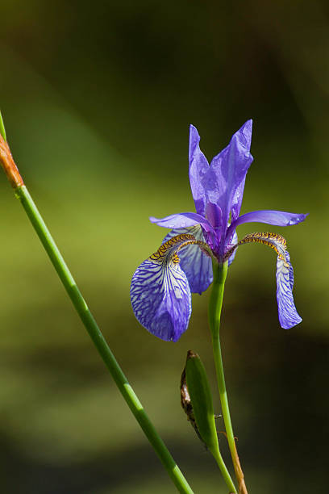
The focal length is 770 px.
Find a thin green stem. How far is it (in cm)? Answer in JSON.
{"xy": [219, 363], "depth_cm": 29.0}
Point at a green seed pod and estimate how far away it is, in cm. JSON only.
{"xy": [201, 402], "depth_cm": 29.3}
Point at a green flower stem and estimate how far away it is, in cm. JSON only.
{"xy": [102, 341], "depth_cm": 27.1}
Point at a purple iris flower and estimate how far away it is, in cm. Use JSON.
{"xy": [208, 241], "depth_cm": 32.6}
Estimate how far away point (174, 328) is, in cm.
30.9
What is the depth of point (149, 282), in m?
0.318
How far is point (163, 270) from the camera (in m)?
0.323
